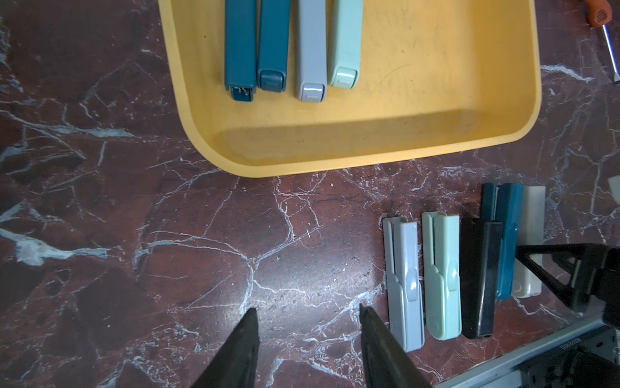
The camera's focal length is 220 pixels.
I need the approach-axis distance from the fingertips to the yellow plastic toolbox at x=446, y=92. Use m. 0.249
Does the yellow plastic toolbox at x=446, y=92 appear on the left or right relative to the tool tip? right
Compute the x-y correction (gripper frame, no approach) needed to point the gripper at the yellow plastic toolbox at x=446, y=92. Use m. 0.182 to the right and 0.070 up
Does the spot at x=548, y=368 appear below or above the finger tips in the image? below
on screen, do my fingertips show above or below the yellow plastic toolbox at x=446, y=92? below
